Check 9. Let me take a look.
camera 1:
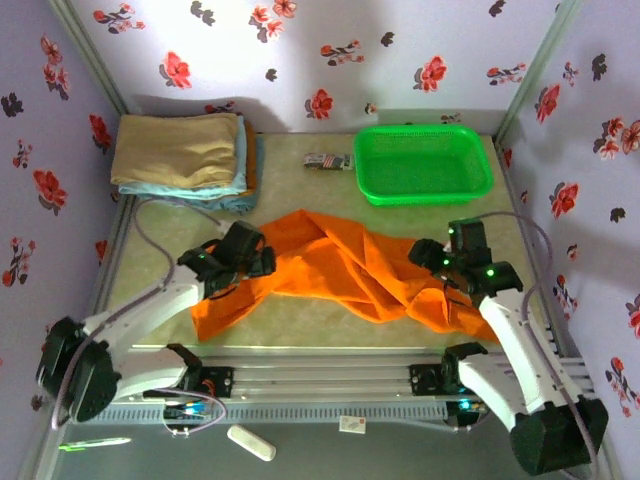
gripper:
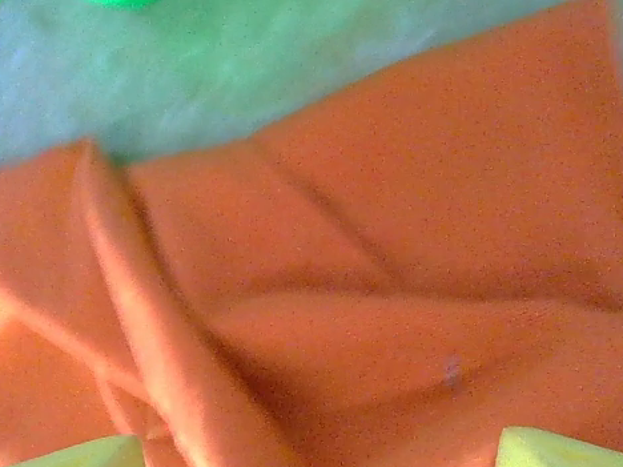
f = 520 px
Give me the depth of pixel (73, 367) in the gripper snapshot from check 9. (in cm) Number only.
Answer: 27.9
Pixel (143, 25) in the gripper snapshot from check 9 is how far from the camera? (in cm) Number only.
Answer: 30.4
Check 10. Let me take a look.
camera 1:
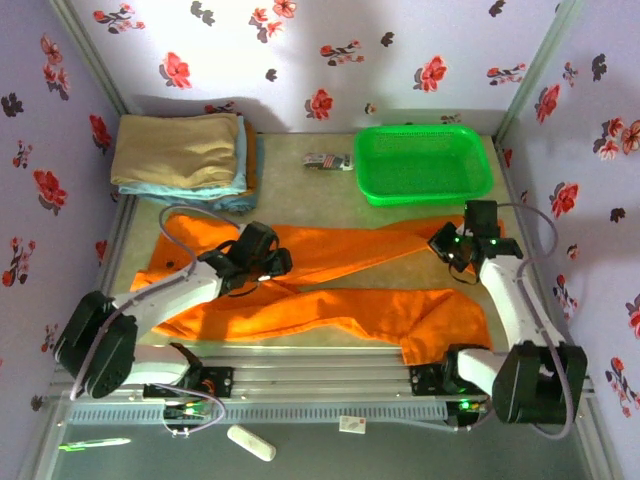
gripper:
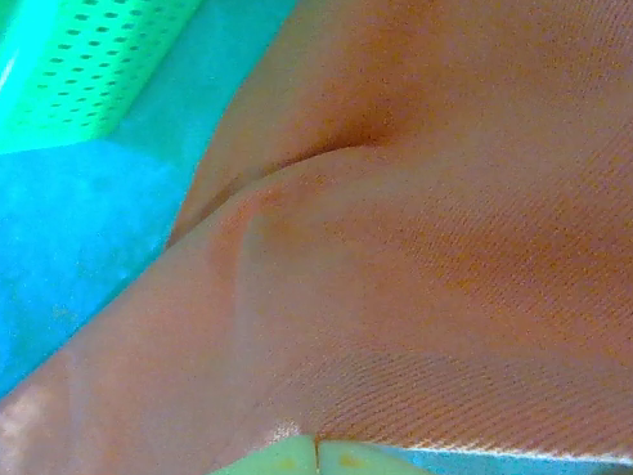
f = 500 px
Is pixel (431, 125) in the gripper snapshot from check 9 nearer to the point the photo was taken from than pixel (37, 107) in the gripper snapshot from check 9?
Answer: Yes
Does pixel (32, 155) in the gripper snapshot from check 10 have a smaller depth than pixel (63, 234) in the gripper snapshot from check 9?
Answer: No
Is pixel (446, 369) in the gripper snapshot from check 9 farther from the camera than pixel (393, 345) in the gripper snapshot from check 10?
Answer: Yes
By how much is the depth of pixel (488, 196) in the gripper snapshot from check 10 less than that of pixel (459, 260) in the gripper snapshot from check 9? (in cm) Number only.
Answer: 4.6
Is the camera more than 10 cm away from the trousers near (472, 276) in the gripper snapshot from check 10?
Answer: Yes
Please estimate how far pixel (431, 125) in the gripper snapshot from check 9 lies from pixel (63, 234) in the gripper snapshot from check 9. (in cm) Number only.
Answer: 19.9
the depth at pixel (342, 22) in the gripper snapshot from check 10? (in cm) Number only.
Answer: 18.7
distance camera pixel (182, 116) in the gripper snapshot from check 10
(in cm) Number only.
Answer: 26.1
